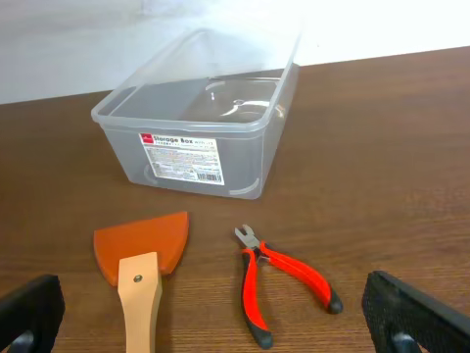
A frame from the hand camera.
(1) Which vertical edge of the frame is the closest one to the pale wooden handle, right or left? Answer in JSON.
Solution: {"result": "left"}
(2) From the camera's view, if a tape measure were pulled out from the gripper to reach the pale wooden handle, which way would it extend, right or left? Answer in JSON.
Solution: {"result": "left"}
